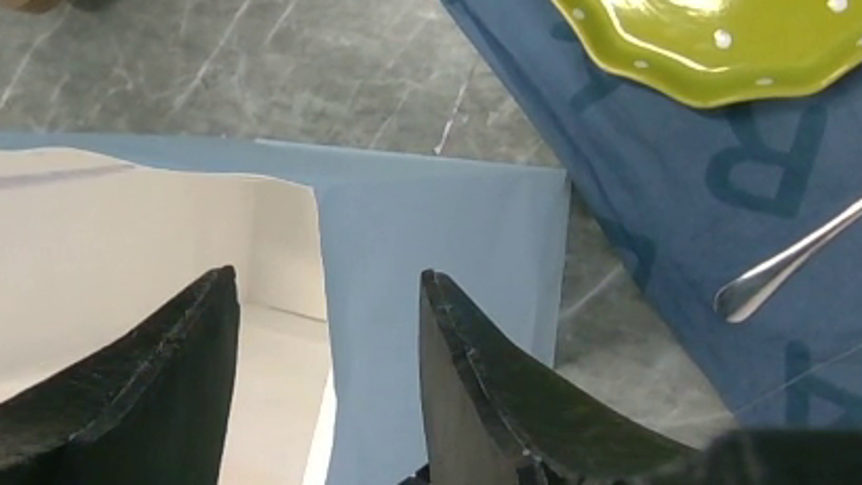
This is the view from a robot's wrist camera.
Where, right or left, would the bag at (x=7, y=258) be in a top-bottom flipped copy of the picture?
A) right
B) left

B) left

If the camera panned left, would the bag at (x=7, y=258)'s distance from the centre of the view grow?
A) yes
B) no

B) no

